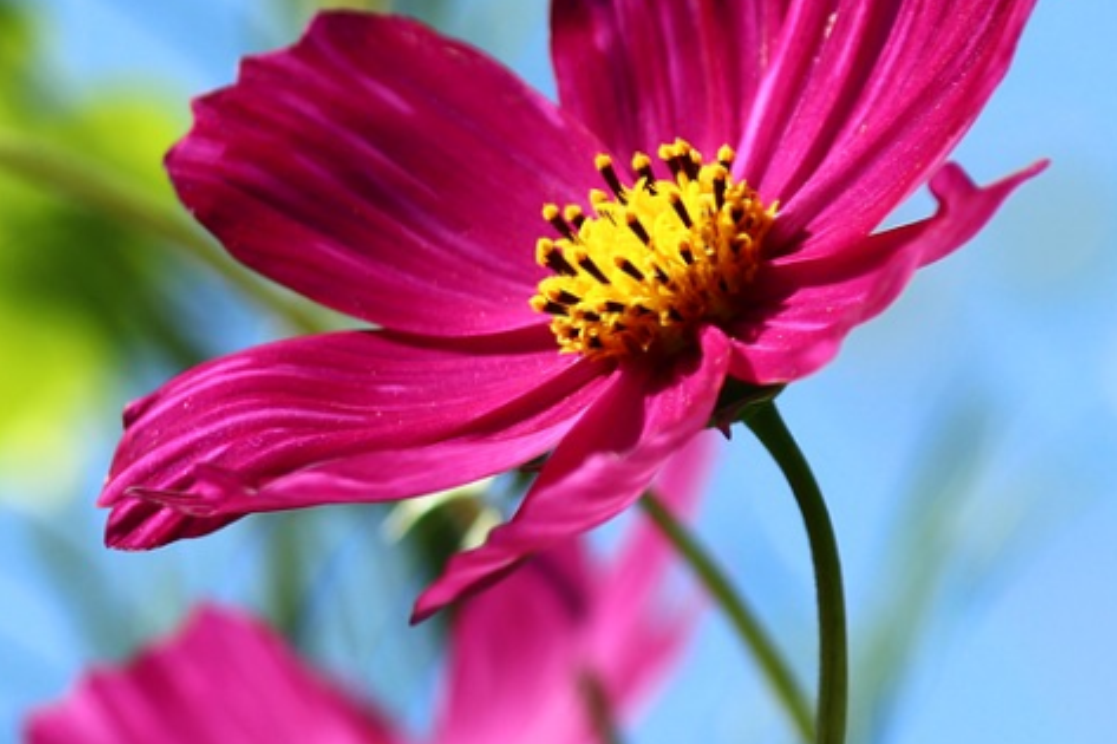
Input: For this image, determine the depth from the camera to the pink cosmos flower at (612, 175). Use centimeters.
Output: 26.6 centimeters, roughly.
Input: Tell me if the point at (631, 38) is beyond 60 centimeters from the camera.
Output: Nope
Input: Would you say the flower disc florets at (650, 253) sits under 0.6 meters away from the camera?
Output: Yep
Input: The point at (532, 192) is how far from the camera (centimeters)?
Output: Depth: 26.8 centimeters.
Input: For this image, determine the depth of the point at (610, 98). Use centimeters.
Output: Depth: 26.9 centimeters.
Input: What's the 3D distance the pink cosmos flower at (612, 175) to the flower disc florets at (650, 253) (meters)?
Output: roughly 0.011 meters
